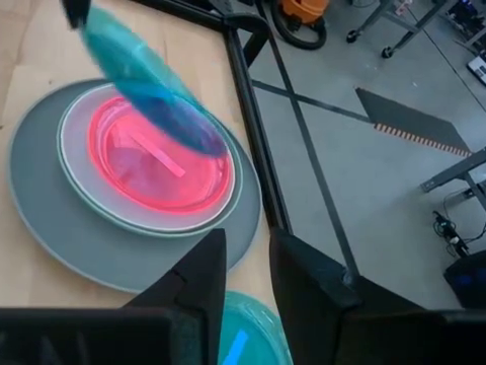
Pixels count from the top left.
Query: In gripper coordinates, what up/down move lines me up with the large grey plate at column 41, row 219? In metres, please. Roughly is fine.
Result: down: 0.07 m
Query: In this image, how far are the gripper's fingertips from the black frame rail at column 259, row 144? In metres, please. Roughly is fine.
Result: 0.36 m
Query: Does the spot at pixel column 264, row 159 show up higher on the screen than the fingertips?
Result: yes
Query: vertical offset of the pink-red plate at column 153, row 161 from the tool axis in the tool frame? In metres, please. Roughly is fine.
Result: down: 0.05 m
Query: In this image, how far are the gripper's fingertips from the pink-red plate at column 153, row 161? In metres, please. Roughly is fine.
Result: 0.26 m
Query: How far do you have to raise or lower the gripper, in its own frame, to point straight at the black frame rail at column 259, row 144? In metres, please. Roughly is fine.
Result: down: 0.05 m
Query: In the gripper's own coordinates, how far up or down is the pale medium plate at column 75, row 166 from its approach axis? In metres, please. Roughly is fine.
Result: down: 0.03 m
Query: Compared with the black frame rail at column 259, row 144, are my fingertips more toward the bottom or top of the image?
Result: bottom
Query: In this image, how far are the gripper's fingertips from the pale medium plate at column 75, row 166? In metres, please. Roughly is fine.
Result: 0.23 m
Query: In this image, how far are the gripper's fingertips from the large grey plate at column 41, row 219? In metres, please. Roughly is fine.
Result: 0.23 m
